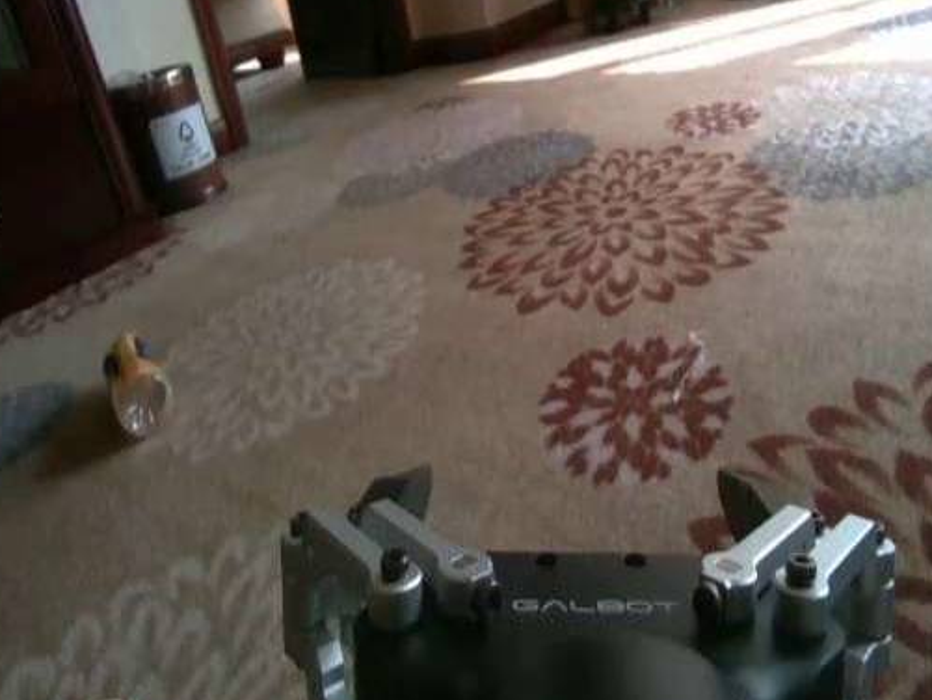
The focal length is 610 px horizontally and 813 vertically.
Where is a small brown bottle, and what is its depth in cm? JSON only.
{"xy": [134, 386], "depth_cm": 77.9}
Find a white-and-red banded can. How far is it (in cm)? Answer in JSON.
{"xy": [179, 136], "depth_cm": 157.3}
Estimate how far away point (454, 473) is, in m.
0.630
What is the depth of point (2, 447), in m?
0.838
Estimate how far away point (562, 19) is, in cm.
305.9
